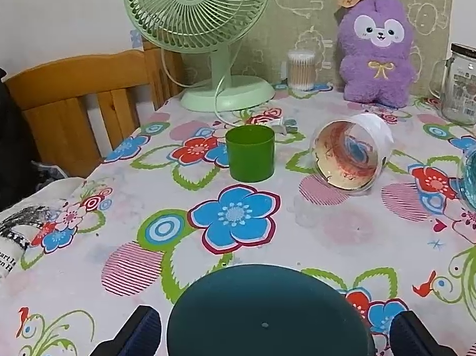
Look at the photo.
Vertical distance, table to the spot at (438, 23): 16.9 cm
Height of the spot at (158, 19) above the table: 17.1 cm
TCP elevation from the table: 6.9 cm
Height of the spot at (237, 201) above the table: 0.0 cm
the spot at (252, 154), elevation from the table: 3.1 cm
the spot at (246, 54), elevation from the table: 6.5 cm
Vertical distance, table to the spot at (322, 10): 16.1 cm
